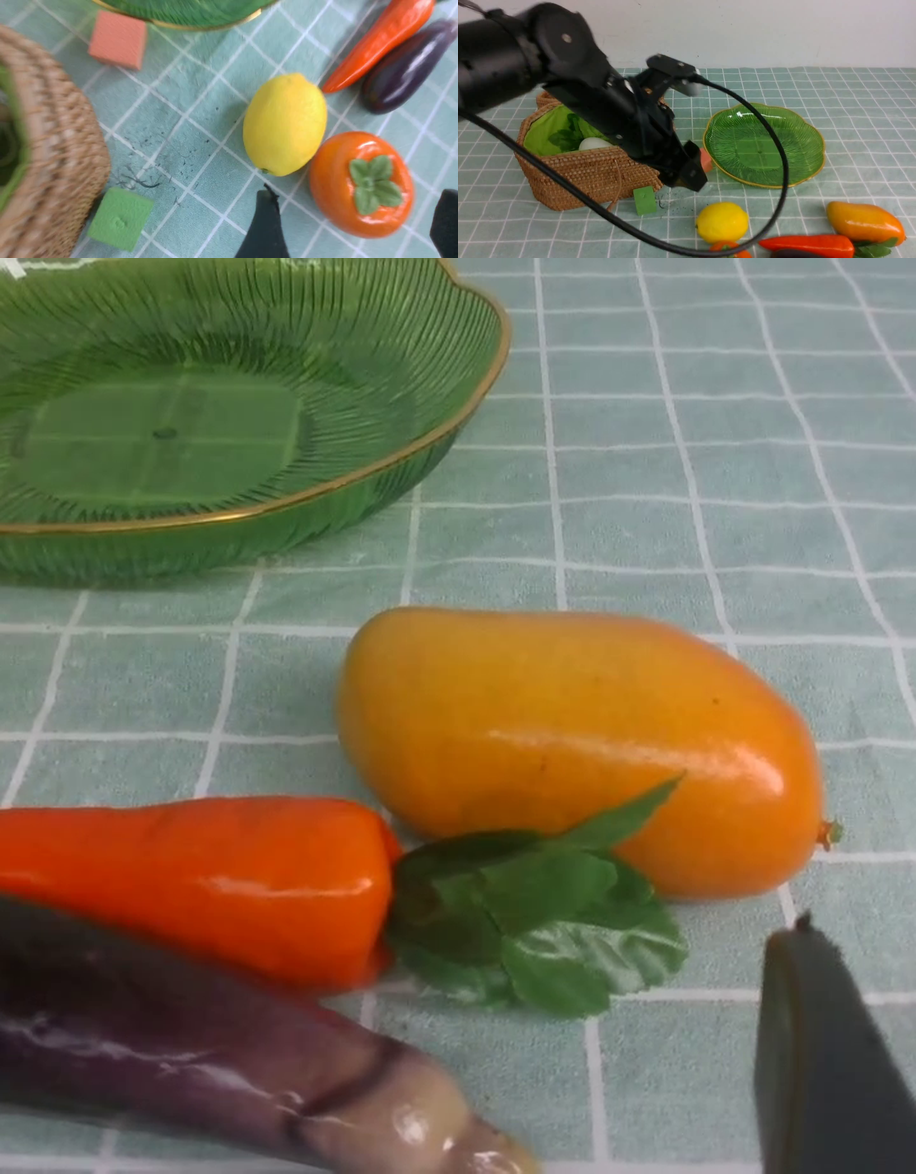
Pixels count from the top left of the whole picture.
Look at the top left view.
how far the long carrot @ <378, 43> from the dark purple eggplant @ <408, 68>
The vector from the long carrot @ <378, 43> to the dark purple eggplant @ <408, 68> has a length of 3.7 cm.
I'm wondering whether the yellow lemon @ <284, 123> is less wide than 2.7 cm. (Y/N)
N.
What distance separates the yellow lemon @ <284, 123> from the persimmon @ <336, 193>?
A straight line from the yellow lemon @ <284, 123> to the persimmon @ <336, 193> would be 6.7 cm long.
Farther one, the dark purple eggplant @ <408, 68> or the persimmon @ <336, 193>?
Comparing the dark purple eggplant @ <408, 68> with the persimmon @ <336, 193>, the object at greater depth is the dark purple eggplant.
